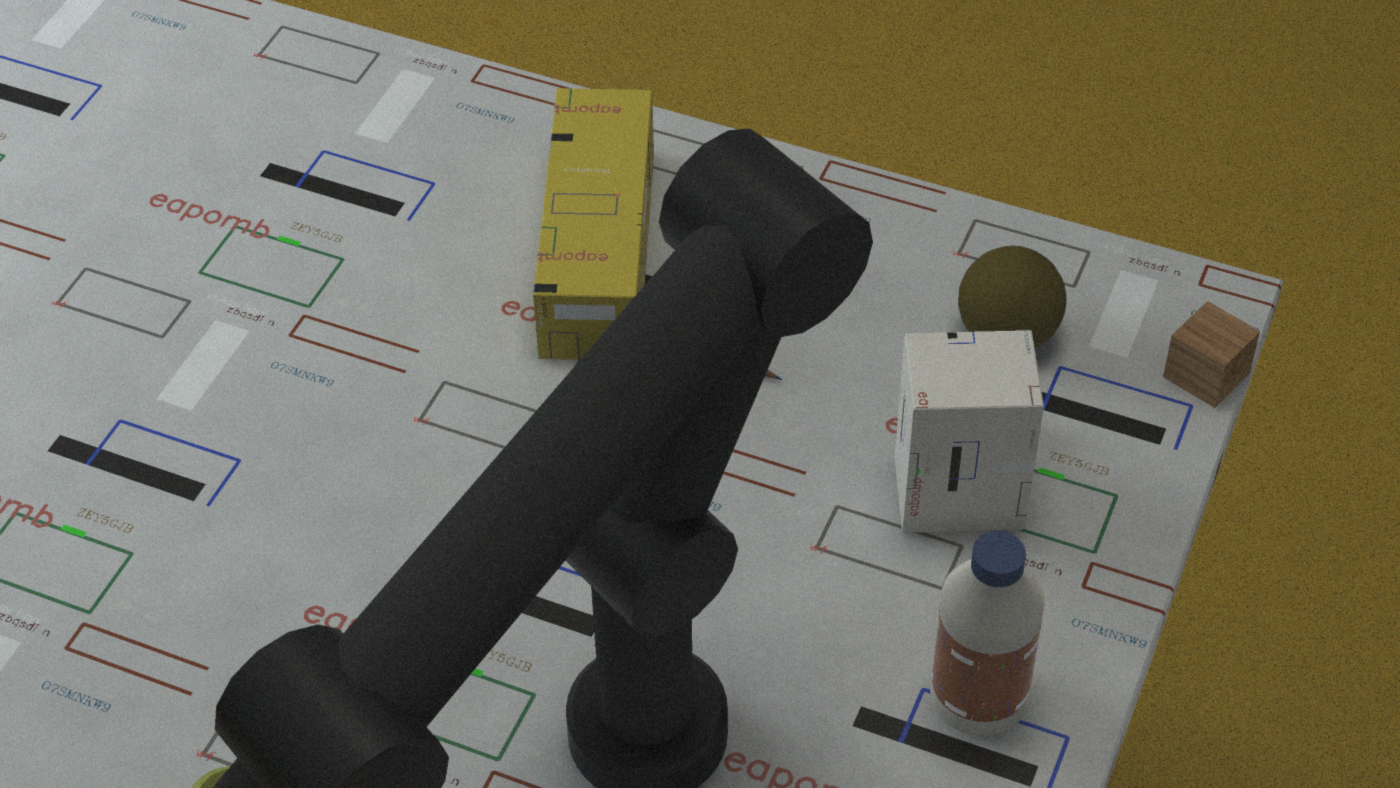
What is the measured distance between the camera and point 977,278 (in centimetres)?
159.6

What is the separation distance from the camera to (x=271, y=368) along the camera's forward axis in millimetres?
1631

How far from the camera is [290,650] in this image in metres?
1.06

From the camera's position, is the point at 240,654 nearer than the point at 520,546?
No

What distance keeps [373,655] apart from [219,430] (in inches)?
22.45

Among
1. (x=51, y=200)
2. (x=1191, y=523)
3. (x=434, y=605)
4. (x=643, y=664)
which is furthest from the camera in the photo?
(x=51, y=200)

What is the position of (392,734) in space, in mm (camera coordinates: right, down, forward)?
(-133, 147, 1034)

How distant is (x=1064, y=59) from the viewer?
298.6 centimetres

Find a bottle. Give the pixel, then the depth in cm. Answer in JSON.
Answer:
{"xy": [987, 638], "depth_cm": 135.9}

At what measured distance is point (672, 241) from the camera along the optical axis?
1.20 m

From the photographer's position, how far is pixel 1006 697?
1405 millimetres

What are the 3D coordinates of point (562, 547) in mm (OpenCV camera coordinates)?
(-63, 71, 1105)

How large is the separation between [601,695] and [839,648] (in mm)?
172

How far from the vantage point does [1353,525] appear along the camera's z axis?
2.50 metres

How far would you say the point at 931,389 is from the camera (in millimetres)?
1452

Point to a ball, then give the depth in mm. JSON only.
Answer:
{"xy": [1013, 293], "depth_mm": 1582}

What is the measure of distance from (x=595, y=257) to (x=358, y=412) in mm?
189

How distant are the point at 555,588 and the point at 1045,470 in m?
0.33

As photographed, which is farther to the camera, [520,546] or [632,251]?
[632,251]
